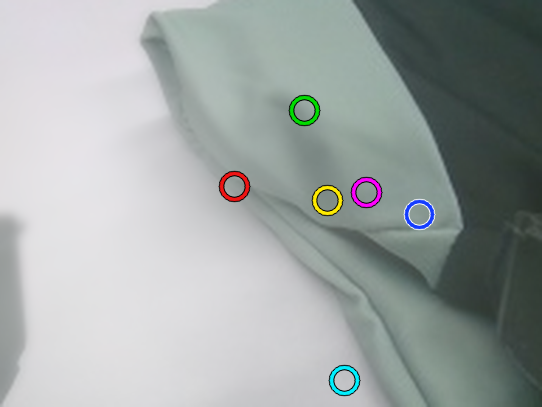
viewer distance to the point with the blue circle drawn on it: 149 millimeters.
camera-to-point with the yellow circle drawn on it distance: 156 millimeters.
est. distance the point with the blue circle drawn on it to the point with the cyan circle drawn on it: 43 millimeters.
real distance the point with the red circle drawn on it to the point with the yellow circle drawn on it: 33 millimeters.
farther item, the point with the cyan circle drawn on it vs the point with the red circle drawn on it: The point with the red circle drawn on it.
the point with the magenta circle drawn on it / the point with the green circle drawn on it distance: 25 millimeters.
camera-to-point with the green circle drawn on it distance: 153 millimeters.
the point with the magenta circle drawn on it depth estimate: 151 millimeters.
